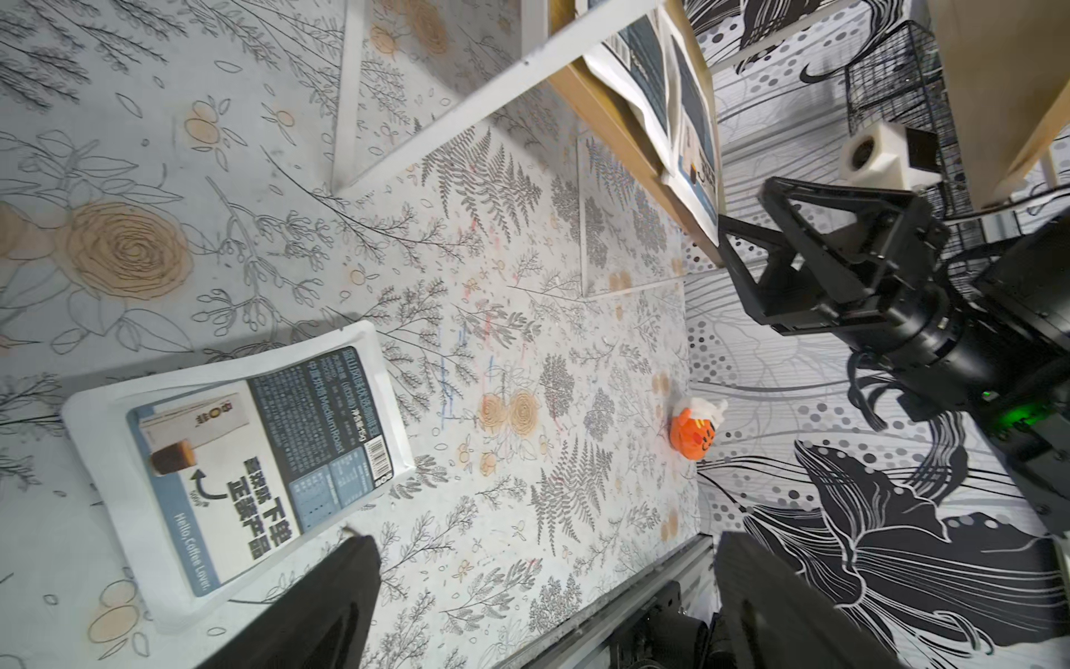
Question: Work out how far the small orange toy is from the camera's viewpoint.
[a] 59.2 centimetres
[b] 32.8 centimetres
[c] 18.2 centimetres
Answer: a

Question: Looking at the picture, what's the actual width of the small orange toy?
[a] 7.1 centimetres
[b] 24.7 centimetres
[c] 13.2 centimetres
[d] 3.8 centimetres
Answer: a

